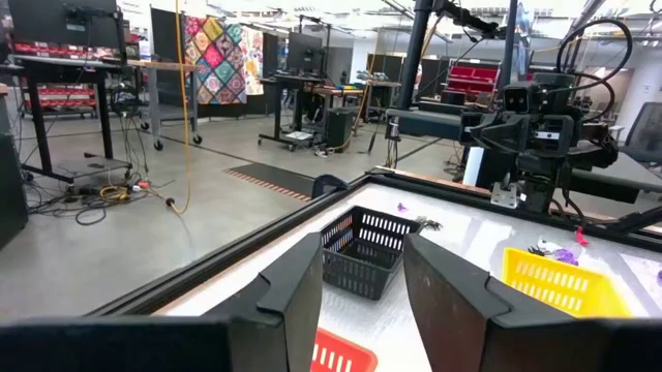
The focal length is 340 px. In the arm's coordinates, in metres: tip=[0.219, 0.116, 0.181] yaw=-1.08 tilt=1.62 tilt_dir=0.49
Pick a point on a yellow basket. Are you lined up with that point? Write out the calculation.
Yellow basket: at (573, 288)
Going straight down, the gripper lands: below the picture
Offset right in the picture ~ 0.290 m
Offset up in the picture ~ 0.245 m
Picture right, in the arm's axes = (cos(yaw), sin(yaw)) = (cos(-1.08), sin(-1.08)) = (0.471, -0.882)
Picture up, in the arm's axes = (-sin(yaw), cos(yaw)) = (0.882, 0.471)
Move = offset right * picture right + offset up * picture up = 0.290 * (0.471, -0.882) + 0.245 * (0.882, 0.471) = (0.353, -0.140) m
New position = tip + move = (0.219, 0.116) + (0.353, -0.140) = (0.572, -0.024) m
Distance to move = sqrt(0.353**2 + (-0.140)**2) = 0.380 m
Lined up (within 0.02 m)? 0.380 >= 0.02, so no
